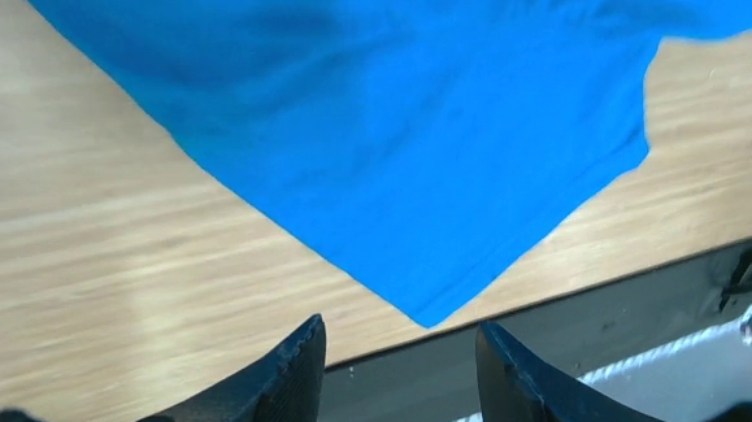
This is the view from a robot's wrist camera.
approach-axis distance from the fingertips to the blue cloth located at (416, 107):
10.3 centimetres.
